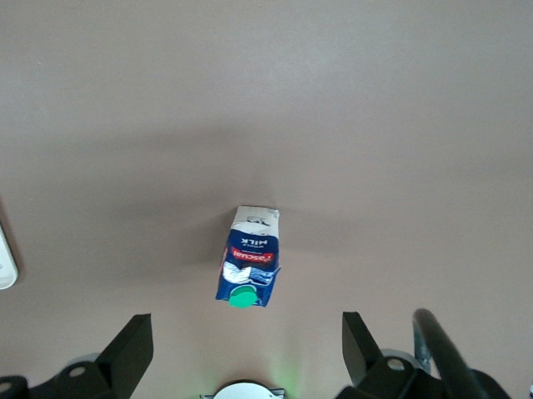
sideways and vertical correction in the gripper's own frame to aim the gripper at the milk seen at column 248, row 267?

left 0.4 in, down 1.8 in

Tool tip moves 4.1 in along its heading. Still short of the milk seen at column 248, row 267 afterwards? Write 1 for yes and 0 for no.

1

